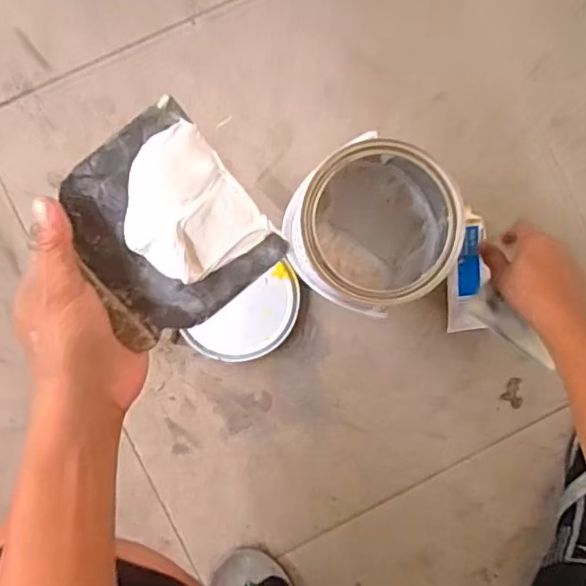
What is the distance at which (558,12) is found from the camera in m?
0.698

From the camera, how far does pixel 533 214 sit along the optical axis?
0.694 meters

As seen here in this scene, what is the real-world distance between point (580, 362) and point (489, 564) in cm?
35.1

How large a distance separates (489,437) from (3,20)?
735mm

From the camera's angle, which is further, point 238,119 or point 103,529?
point 238,119

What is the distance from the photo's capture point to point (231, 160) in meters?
0.672

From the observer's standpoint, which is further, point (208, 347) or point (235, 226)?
point (208, 347)

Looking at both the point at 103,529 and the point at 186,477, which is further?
the point at 186,477

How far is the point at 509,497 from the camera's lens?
690mm

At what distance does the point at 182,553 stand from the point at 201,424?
5.80 inches

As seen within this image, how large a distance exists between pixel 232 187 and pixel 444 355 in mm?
424

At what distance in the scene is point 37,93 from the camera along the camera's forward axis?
65.4 cm

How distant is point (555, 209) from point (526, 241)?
0.522 feet

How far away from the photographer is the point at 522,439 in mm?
695

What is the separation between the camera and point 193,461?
2.231 feet

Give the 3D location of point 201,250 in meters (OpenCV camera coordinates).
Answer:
(-0.054, -0.025, 0.342)

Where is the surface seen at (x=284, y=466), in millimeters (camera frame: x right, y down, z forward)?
(-10, 204, 689)

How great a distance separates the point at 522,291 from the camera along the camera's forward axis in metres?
0.554

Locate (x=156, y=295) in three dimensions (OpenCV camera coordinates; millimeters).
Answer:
(-83, 2, 355)

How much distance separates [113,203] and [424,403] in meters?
0.474

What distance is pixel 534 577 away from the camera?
679mm
